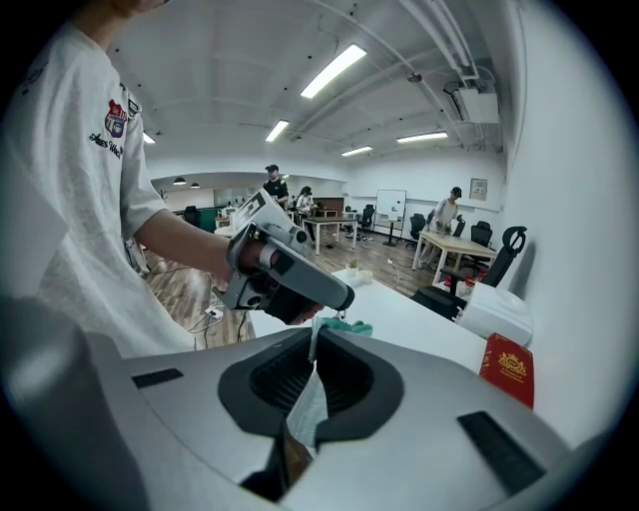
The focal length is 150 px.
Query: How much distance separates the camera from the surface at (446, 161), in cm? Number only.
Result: 307.0
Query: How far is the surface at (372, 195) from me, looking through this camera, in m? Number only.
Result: 5.409
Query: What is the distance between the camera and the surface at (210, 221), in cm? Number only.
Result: 434.5
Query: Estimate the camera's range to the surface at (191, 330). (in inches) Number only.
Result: 47.2
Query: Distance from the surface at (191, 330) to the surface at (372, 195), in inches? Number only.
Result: 245.6
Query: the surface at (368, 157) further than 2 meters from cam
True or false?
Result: true
